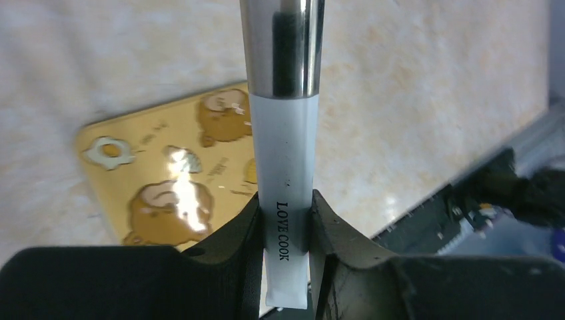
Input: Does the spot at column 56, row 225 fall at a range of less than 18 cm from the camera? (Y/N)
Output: N
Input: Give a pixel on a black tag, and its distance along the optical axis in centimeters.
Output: not in view
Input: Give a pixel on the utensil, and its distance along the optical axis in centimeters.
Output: column 288, row 153, 9.6 cm
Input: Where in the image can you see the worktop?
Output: column 414, row 101
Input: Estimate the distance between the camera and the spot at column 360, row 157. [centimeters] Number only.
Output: 39.5
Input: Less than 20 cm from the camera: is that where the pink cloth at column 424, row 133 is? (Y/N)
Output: not found
